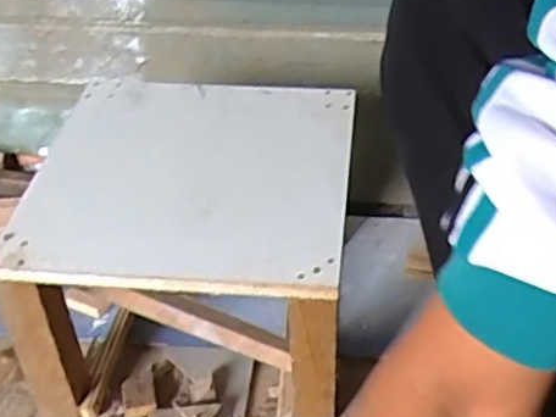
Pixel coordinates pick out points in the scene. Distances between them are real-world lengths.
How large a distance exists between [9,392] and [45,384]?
0.092 metres

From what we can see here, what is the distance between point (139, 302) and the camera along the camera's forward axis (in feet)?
2.152

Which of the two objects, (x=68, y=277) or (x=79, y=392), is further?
(x=79, y=392)

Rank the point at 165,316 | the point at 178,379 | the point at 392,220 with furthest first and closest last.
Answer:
1. the point at 392,220
2. the point at 178,379
3. the point at 165,316

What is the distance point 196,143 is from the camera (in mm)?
718

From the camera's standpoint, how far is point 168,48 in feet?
3.069

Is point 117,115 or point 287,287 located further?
point 117,115

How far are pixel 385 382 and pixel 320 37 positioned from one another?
2.225 feet

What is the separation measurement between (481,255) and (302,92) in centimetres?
50.1

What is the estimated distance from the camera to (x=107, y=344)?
2.450 feet

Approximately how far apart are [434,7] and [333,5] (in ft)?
1.835

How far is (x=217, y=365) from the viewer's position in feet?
2.567

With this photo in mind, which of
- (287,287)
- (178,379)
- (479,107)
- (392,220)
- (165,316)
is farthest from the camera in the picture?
(392,220)

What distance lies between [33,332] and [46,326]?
1.8 centimetres

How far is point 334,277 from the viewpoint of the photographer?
563mm

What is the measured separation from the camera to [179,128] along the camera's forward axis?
2.358ft

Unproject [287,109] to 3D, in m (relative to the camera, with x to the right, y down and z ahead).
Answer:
(0.010, -0.105, 0.751)

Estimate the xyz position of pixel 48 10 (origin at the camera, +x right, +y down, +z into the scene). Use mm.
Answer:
(-293, -253, 931)

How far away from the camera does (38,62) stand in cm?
95.2

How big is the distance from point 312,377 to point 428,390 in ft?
1.134

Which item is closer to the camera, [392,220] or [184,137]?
[184,137]

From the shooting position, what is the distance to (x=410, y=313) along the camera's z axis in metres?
0.791

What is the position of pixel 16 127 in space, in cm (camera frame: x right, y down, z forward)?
(-35.3, -10.9, 98.5)
